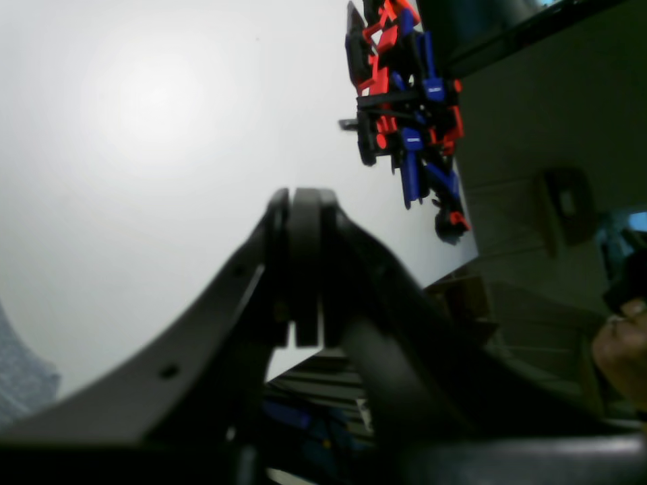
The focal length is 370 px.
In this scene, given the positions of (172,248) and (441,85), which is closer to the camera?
(172,248)

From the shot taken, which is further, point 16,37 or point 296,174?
point 296,174

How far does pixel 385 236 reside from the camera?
21.78 inches

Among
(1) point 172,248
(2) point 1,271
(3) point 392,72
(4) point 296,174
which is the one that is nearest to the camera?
(2) point 1,271

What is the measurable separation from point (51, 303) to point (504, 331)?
2.50 metres

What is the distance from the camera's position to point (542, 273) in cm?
216.4

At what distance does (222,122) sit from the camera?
360 millimetres

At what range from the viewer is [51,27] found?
0.26 metres

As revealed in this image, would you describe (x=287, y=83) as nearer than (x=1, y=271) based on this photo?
No

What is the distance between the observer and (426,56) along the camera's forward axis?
615 mm

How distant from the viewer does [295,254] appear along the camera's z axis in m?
0.09

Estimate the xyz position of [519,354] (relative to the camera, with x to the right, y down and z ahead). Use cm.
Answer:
(119.6, 68.6, 227.8)

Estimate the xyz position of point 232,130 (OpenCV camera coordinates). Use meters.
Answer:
(-0.091, -0.113, 0.369)

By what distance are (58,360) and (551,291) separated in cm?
243.2

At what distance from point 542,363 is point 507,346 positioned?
204 mm

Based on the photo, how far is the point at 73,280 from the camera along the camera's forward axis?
24.2 cm

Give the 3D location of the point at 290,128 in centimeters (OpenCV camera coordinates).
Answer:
(-3.9, -13.5, 43.7)

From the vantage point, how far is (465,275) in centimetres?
233.2

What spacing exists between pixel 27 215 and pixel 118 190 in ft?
0.20

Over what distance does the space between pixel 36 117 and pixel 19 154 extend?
0.096 ft

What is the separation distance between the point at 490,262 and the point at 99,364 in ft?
7.85

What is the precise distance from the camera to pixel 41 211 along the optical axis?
23.4 centimetres

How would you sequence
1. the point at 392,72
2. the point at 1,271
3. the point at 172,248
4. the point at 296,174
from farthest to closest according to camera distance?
the point at 392,72
the point at 296,174
the point at 172,248
the point at 1,271
